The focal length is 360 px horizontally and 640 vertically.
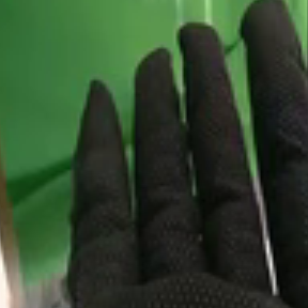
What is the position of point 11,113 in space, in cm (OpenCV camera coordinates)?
(-51.5, -8.5, 139.9)

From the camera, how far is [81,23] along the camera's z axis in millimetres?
1311

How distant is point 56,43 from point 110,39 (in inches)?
7.45

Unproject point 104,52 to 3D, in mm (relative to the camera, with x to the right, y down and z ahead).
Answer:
(-177, -208, 1343)

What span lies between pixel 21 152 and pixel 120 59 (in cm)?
43.1

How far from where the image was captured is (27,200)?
1502 millimetres

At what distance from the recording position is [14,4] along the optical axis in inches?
50.60

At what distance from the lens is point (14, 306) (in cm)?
49.1

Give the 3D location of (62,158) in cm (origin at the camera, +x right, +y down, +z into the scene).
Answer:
(-34.4, 0.8, 144.8)

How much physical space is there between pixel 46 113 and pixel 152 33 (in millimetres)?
426

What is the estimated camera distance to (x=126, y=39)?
1.332 metres

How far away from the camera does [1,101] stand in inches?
54.55

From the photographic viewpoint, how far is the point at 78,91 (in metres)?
1.380

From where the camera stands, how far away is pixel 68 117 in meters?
1.406

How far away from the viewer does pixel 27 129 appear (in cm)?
141.7
